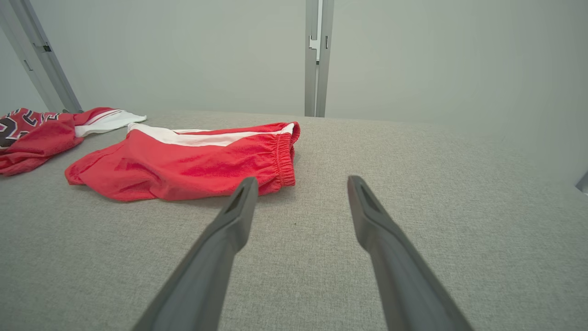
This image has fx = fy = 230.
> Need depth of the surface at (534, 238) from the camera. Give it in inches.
9.4 in
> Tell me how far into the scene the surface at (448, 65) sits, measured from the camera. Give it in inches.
26.3 in
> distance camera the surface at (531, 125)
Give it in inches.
28.2 in
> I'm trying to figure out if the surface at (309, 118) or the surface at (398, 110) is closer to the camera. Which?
the surface at (309, 118)
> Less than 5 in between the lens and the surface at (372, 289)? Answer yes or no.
no
